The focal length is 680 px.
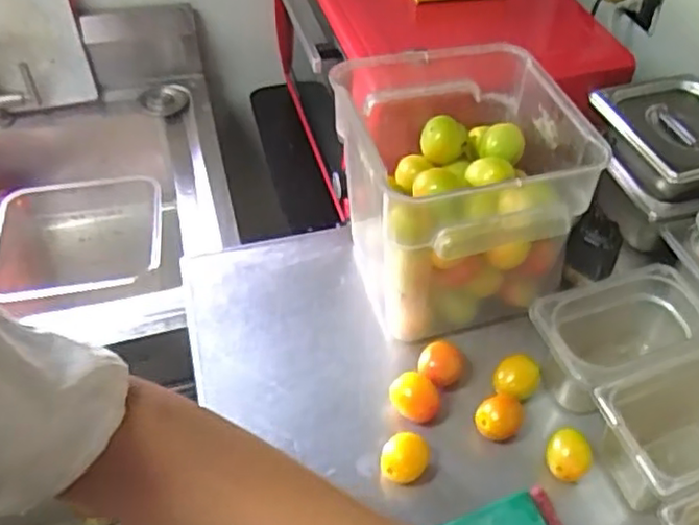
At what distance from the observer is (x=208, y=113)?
127.7cm

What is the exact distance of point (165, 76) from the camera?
4.251 feet

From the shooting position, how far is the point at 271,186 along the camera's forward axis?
149.3cm

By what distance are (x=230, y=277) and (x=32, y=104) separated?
0.636 meters

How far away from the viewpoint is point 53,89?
47.73 inches

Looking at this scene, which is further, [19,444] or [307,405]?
[307,405]

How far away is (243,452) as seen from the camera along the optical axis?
1.468 ft

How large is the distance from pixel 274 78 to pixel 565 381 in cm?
91.8

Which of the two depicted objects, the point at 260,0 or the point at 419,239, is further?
the point at 260,0

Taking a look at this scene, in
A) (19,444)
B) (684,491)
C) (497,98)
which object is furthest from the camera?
(497,98)

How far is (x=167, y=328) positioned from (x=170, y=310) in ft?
0.076

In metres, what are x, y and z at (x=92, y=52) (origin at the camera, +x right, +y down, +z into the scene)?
(-0.452, -0.380, 1.270)

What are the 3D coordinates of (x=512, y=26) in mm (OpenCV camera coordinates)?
(248, -360, 987)

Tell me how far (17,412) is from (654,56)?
1.014 meters

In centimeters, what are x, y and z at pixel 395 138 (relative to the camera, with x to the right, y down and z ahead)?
(5.4, -14.1, 75.9)

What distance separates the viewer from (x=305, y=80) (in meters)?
1.383

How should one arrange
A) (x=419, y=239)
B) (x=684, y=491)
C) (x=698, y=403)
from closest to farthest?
(x=684, y=491)
(x=419, y=239)
(x=698, y=403)

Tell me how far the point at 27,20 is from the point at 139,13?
7.32 inches

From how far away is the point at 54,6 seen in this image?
1131mm

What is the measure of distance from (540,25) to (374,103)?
0.445m

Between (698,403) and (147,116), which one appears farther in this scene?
(147,116)

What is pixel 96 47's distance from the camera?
126.2 cm

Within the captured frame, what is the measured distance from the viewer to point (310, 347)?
728 millimetres
